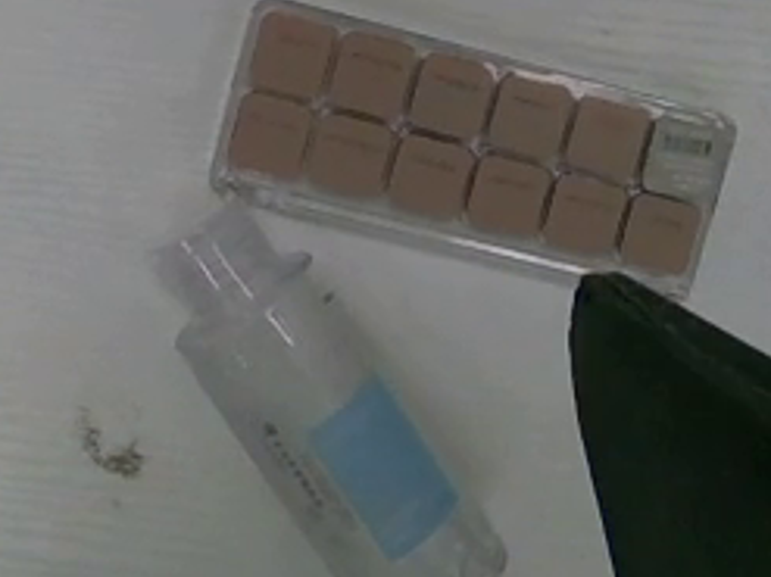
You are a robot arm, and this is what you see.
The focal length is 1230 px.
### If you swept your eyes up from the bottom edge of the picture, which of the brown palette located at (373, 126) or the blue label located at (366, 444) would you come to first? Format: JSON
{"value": "the blue label"}

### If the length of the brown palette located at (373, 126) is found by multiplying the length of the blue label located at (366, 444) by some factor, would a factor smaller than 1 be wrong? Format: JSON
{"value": "yes"}

